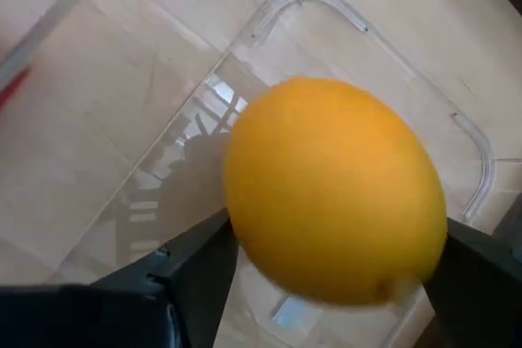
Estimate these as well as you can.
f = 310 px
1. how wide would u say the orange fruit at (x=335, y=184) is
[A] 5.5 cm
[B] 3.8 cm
[A]
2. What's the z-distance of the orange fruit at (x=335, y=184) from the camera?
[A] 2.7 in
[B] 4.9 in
[A]
